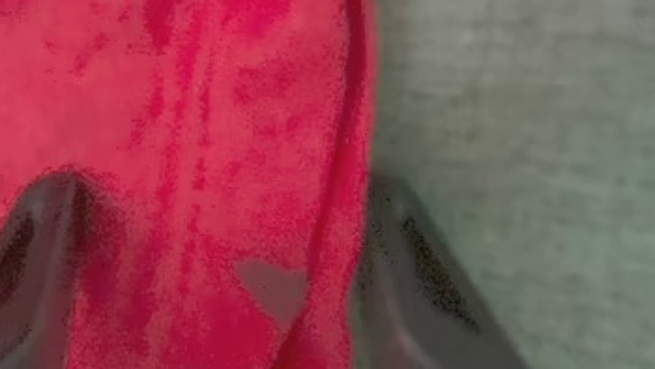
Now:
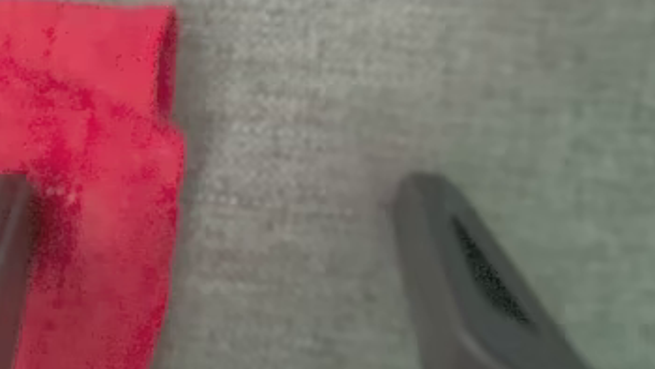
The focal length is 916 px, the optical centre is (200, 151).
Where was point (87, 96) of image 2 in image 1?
moved
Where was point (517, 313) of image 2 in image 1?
on the gripper
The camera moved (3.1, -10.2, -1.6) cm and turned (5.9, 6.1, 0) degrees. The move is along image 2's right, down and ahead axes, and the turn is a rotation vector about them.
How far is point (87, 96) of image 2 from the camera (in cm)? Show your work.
Match in image 1: it moved, so can't triangulate
Depth by eye ~ 10.4 cm
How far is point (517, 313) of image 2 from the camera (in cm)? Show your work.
Match in image 1: it moves with the camera, so can't triangulate
Depth by eye ~ 8.5 cm
